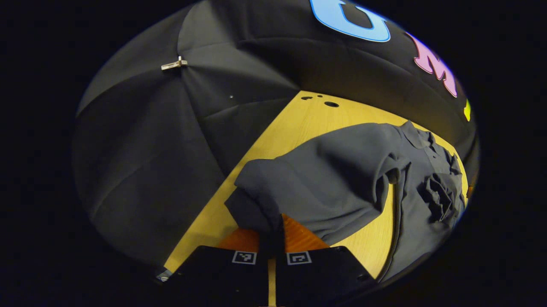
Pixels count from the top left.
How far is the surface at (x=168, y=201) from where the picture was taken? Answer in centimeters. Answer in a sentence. The camera sees the surface at (x=168, y=201) at a depth of 40.1 centimeters.
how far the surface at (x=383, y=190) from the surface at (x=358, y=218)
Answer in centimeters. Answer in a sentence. The surface at (x=383, y=190) and the surface at (x=358, y=218) are 6.1 centimeters apart.
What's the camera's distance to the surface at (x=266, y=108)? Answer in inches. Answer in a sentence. The camera sees the surface at (x=266, y=108) at a depth of 21.9 inches.
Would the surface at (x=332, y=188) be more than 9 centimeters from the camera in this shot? Yes.
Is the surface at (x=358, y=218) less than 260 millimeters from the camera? Yes.
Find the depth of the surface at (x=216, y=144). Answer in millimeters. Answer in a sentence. In this image, the depth of the surface at (x=216, y=144) is roughly 556 millimeters.
